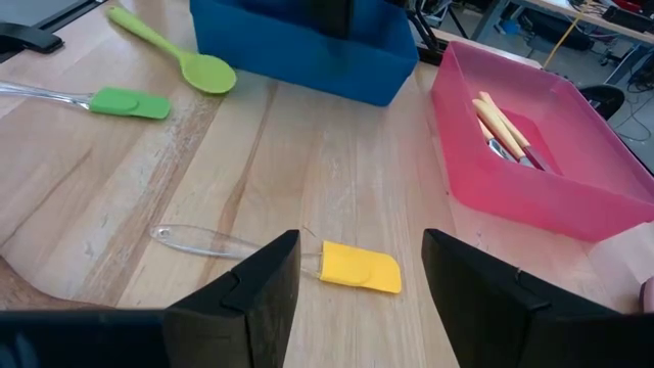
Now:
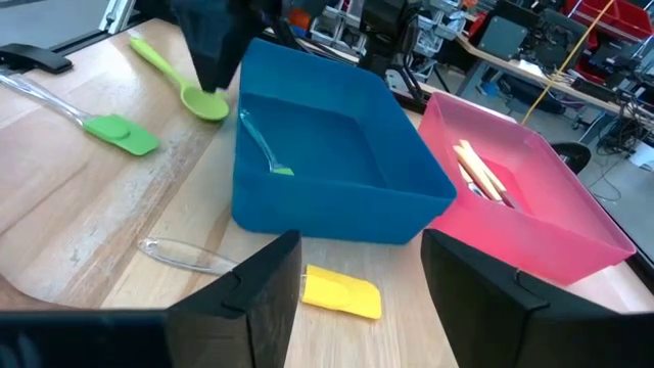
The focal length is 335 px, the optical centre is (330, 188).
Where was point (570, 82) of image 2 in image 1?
[602, 12]
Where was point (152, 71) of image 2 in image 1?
[144, 44]
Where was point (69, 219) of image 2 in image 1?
[79, 211]
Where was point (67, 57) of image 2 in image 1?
[56, 34]
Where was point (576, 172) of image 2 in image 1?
[607, 118]
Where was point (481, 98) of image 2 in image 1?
[500, 39]
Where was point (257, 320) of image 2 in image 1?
on the gripper
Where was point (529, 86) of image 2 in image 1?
[554, 20]
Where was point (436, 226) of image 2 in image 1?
[456, 190]
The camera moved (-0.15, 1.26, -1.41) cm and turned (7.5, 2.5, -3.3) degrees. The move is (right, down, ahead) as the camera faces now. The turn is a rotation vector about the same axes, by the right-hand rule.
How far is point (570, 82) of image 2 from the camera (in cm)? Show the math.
In image 1: (602, 12)
Lens distortion: small
With the camera's turn undone = (602, 12) rotated by (-7.5, -2.5, 3.3) degrees = (573, 83)
Parallax in x = 573 - 570 = 3 px, too small to triangulate
Estimated depth: about 198.0 cm
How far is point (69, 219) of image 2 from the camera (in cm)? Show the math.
In image 1: (79, 211)
Lens distortion: small
With the camera's turn undone = (79, 211) rotated by (-7.5, -2.5, 3.3) degrees = (49, 241)
Parallax in y = 241 - 219 = 22 px
Pixels from centre = 241 - 188 = 53 px
Depth = (focal length * move down - pixels from centre * move ahead) / parallax = (335 * 1.26 - 53 * (-1.41)) / 22 = (422.1 - (-74.73)) / 22 = 496.83 / 22 = 22.6 cm
